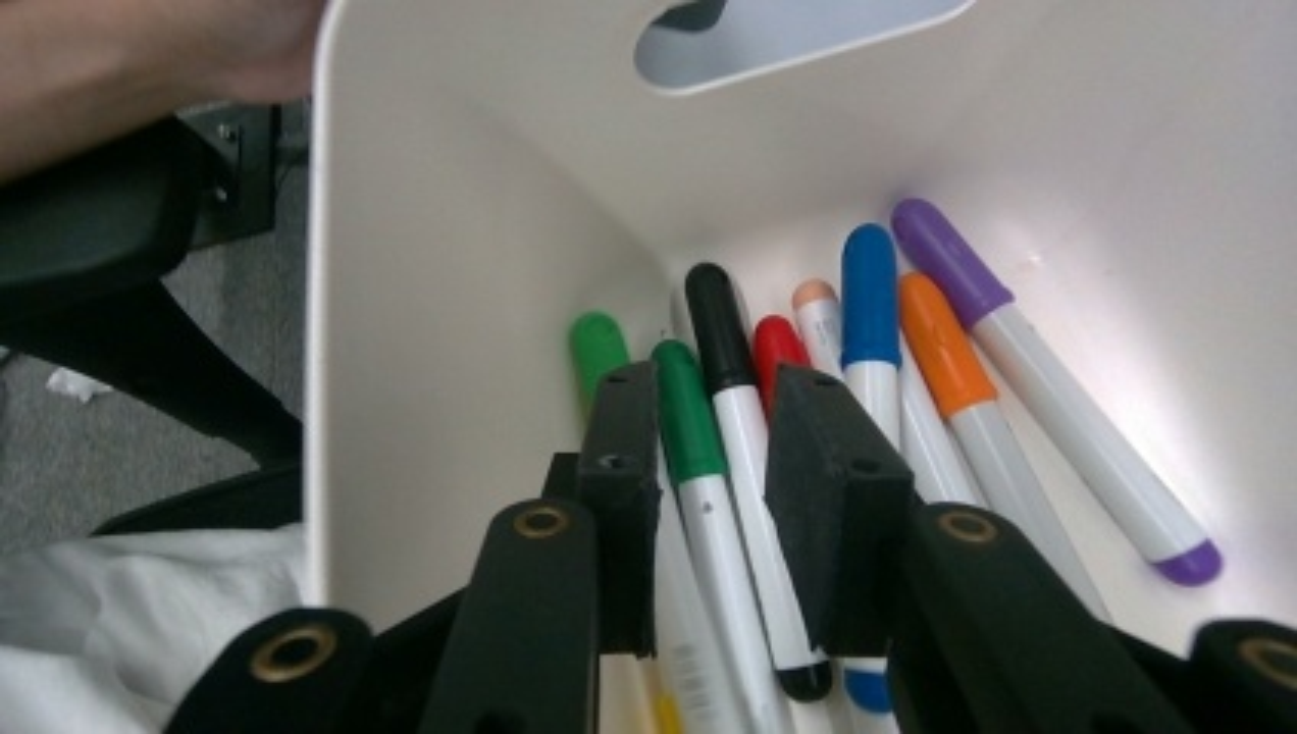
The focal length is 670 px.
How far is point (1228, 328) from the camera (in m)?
0.169
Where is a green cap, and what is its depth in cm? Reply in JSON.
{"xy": [689, 435], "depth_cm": 19.8}
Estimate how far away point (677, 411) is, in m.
0.202
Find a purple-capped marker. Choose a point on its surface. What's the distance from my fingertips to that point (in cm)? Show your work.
Where the fingertips would meet: pixel (700, 406), depth ~ 11.2 cm
Purple-capped marker: pixel (1163, 530), depth ~ 17.8 cm
Forward = object depth - fingertip depth = 17.8 - 11.2 = 6.6 cm
Right of the fingertips ~ 13.1 cm
Down from the fingertips ~ 3.8 cm
Total distance = sqrt(forward**2 + right**2 + down**2) = sqrt(6.6**2 + 13.1**2 + 3.8**2) = 15.2 cm
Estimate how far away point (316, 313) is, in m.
0.084
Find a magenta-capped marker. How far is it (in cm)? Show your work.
Position in the image: (931, 240)
Edge pixels: (897, 206), (990, 311)
Size in pixels = sqrt((990 - 897)**2 + (311 - 206)**2) = 140 px
Actual size ~ 4.4 cm
Depth = focal length * actual size / size in pixels = 670 * 4.4 / 140 = 21.1 cm
